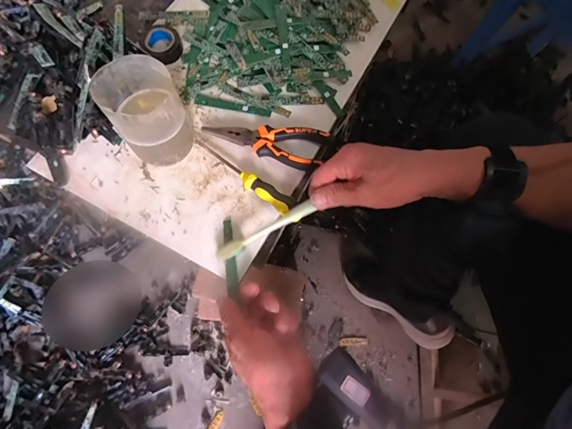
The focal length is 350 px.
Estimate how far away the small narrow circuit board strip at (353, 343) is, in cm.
79.1
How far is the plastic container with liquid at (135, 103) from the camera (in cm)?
38.7
